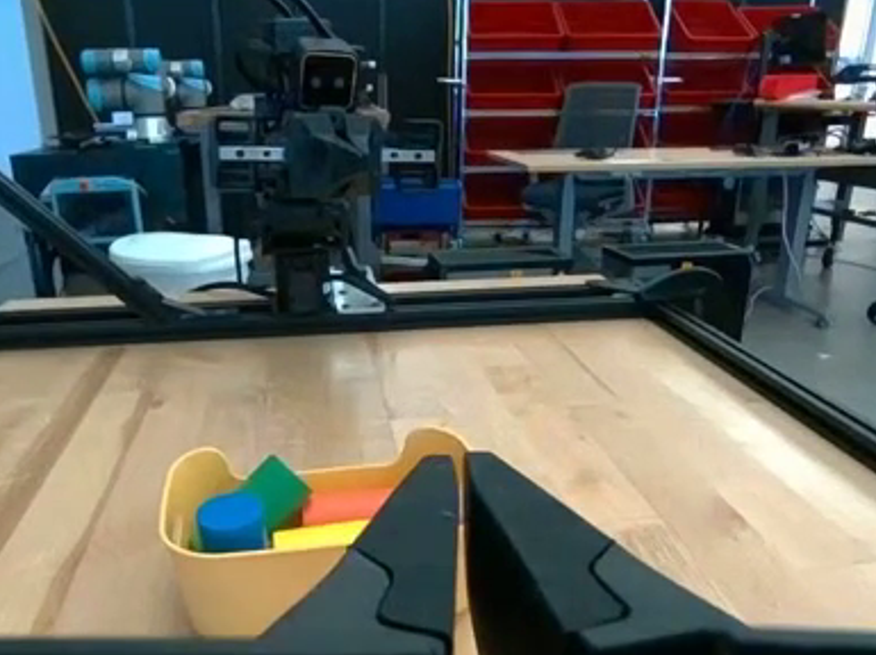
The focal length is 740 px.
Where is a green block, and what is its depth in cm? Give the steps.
Pixel: (281, 490)
Endpoints: (259, 466), (293, 517)
Apparent size = √((293 − 259)² + (517 − 466)²) = 61 px
True size ≈ 3.1 cm
Depth = focal length × true size / apparent size = 740 × 3.1 / 61 = 37.6 cm
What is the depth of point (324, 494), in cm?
39.8
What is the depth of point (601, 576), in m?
0.068
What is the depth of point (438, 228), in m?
3.471
